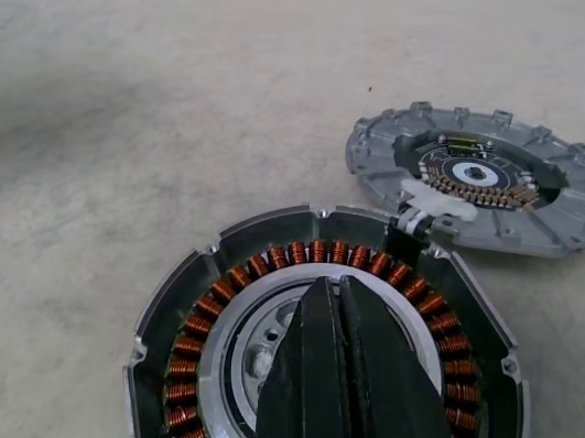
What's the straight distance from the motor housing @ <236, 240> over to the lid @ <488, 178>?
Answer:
94 mm
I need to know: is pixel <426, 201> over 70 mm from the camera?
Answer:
yes
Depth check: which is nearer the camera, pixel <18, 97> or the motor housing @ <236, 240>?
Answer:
the motor housing @ <236, 240>
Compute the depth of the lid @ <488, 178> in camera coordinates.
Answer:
156 mm
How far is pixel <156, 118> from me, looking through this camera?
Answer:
194 mm
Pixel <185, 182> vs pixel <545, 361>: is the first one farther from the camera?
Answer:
yes
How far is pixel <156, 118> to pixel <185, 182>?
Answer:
46 mm
